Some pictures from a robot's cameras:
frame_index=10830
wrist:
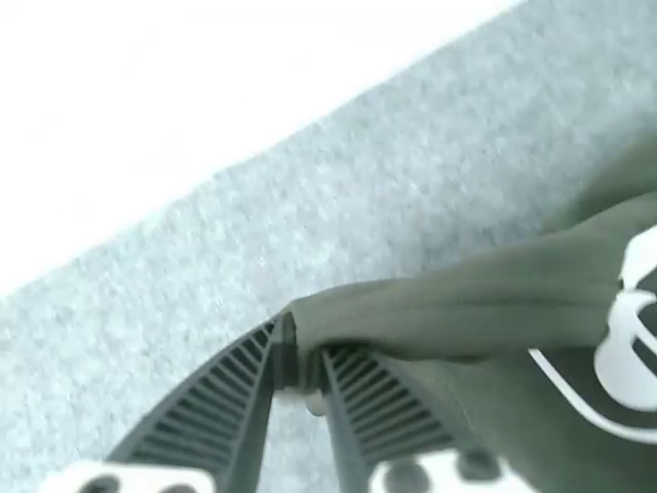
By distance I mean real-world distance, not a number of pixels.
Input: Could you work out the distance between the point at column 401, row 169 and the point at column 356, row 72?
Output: approximately 10.6 cm
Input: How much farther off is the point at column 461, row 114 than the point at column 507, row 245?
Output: approximately 4.7 cm
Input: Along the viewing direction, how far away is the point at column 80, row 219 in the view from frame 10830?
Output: approximately 43.1 cm
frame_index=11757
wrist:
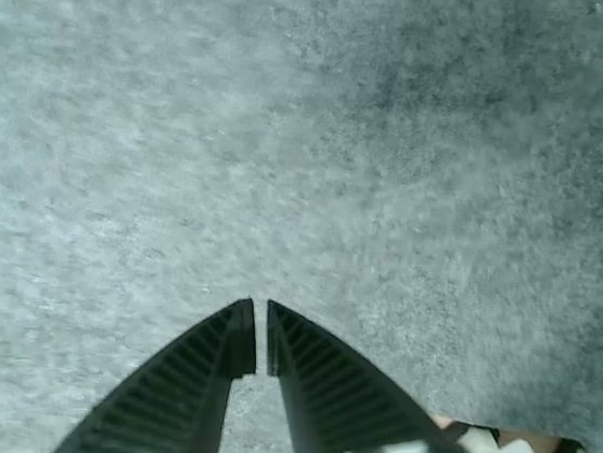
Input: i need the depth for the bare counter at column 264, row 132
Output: approximately 20.9 cm
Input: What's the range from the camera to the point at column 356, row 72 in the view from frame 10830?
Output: approximately 37.7 cm
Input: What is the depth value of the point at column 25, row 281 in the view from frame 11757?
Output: approximately 23.3 cm
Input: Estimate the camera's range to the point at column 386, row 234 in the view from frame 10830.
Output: approximately 30.9 cm
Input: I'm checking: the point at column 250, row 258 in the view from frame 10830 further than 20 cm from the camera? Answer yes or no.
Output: yes
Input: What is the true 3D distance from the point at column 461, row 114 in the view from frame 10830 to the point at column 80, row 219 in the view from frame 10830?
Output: approximately 34.6 cm
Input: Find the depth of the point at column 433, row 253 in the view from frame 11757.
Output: approximately 22.0 cm
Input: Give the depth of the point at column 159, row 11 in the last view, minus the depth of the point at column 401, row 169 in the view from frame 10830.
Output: -12.7 cm
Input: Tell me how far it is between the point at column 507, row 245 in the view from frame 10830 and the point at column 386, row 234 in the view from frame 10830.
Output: approximately 7.6 cm
